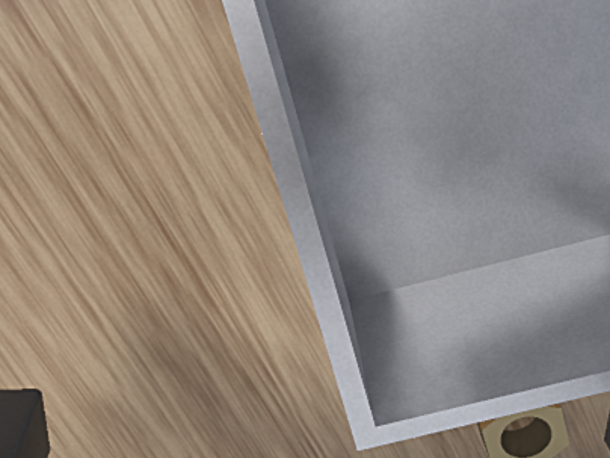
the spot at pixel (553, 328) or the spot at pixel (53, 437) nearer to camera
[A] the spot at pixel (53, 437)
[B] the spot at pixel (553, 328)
[B] the spot at pixel (553, 328)
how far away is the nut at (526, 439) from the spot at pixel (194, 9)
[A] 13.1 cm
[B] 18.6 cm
[A] 13.1 cm
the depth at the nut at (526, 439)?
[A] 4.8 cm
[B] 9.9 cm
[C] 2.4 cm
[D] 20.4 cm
[D] 20.4 cm
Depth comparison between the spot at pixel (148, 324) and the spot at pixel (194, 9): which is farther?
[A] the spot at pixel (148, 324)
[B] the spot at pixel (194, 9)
[A] the spot at pixel (148, 324)
